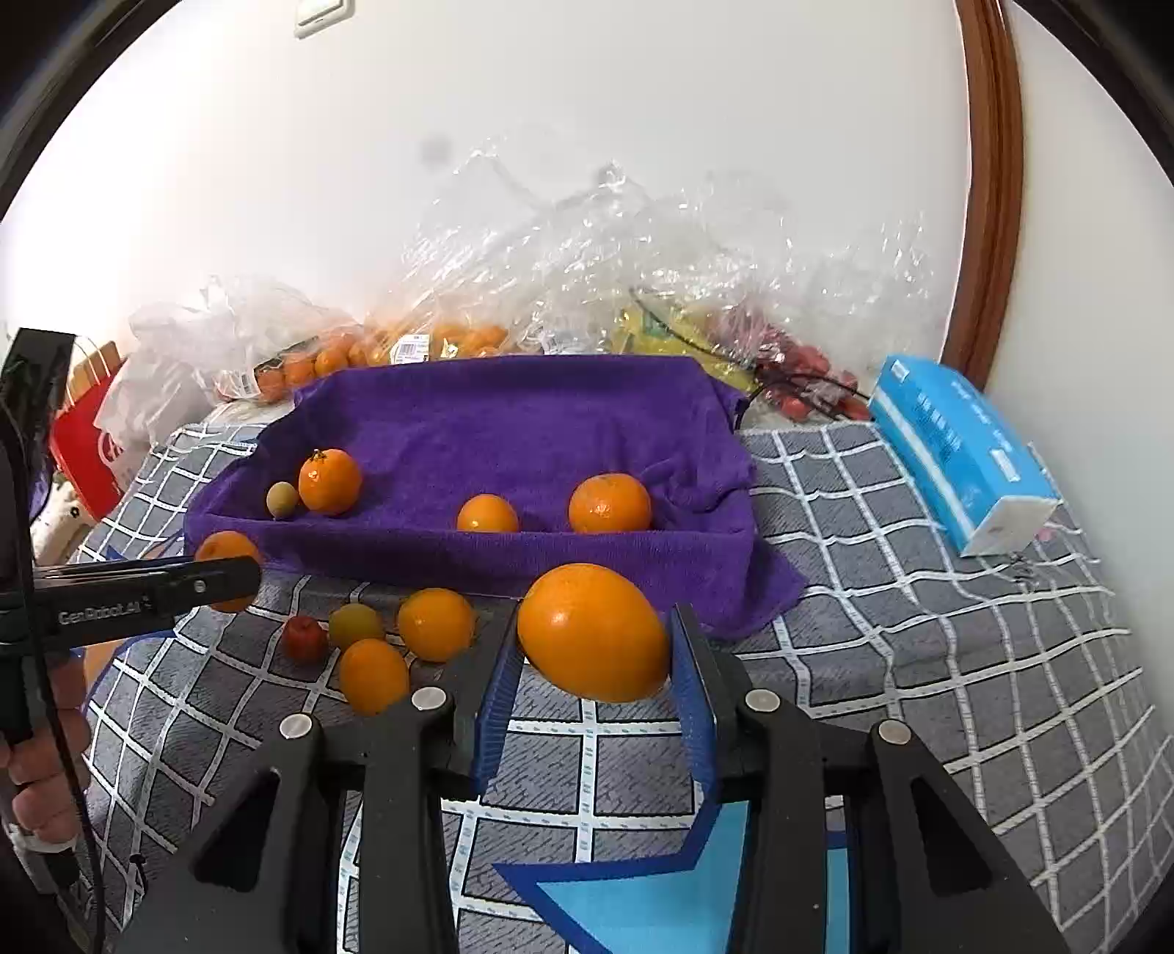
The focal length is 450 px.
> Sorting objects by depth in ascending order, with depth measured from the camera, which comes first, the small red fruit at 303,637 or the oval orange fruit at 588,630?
the oval orange fruit
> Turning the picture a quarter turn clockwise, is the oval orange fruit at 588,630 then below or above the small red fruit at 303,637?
below
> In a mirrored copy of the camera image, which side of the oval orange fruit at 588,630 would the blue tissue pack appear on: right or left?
left
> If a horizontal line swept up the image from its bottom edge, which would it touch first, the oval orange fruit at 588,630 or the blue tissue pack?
the oval orange fruit
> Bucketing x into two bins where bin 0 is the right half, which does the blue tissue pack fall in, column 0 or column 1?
column 0
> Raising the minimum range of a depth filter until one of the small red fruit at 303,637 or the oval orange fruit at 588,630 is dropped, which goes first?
the oval orange fruit
